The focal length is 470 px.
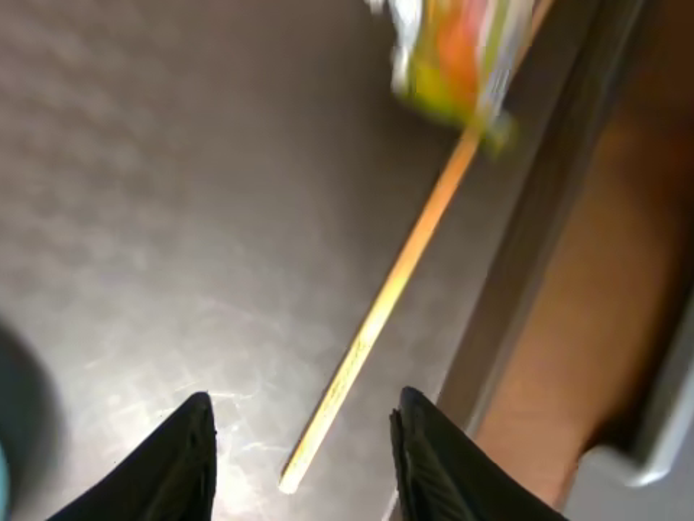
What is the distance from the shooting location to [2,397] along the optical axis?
0.178m

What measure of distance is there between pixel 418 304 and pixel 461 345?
0.024m

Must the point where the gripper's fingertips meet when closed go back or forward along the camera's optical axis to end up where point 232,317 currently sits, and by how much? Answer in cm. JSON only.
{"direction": "forward", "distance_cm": 8.9}

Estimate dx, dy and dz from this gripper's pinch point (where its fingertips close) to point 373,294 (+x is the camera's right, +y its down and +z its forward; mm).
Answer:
(21, -21, 94)

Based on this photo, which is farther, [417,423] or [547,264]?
[547,264]

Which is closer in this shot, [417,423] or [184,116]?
[417,423]

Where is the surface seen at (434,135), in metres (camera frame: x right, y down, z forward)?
(0.033, -0.048, 0.183)

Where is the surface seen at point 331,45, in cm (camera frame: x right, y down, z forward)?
(-0.6, -8.0, 17.5)

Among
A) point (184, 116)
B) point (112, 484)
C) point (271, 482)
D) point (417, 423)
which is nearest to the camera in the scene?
point (112, 484)

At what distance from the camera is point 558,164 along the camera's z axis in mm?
190

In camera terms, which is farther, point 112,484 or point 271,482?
point 271,482

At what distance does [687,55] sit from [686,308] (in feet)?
0.321

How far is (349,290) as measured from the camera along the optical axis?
0.187m

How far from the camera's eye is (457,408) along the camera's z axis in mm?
196

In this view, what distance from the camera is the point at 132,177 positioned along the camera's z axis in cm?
17.3

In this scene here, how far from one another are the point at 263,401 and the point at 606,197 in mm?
158

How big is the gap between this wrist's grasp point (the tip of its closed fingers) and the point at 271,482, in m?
0.118

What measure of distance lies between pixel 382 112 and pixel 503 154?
49mm

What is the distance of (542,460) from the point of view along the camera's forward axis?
0.208 meters

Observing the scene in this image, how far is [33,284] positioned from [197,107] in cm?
9.6

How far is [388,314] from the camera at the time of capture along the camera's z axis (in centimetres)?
18.9

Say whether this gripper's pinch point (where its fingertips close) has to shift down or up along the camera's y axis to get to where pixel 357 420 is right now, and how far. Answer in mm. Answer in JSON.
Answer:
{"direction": "down", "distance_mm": 31}

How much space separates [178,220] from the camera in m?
0.177

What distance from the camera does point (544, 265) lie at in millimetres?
195

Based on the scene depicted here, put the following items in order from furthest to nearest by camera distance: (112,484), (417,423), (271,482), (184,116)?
(271,482) > (184,116) > (417,423) > (112,484)

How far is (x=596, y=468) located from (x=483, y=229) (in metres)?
0.112

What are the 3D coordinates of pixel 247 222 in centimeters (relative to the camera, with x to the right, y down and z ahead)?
(-3.9, -1.5, 18.0)
